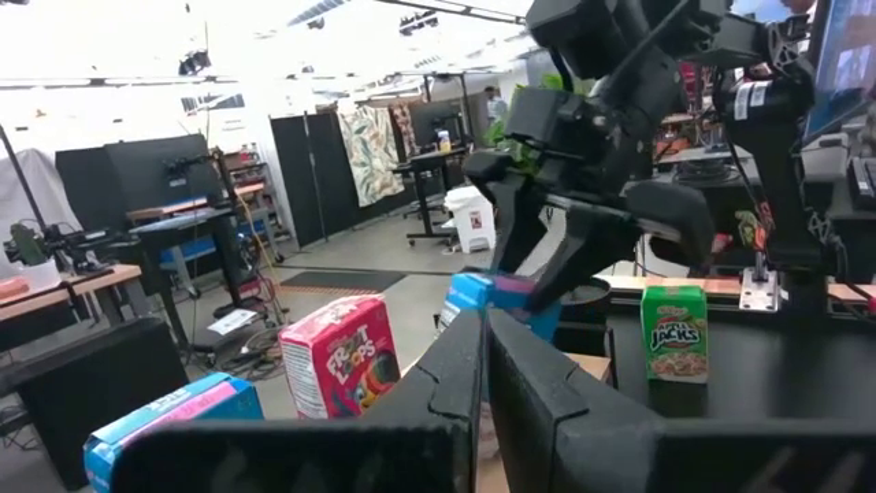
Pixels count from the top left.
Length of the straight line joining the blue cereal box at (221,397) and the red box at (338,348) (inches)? 3.3
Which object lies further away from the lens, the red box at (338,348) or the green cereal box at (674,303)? green cereal box
